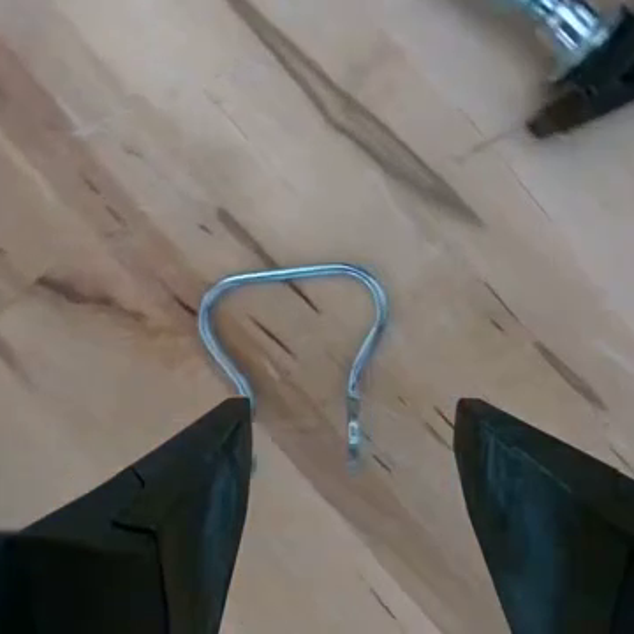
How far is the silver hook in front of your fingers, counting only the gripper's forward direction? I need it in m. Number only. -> 0.045
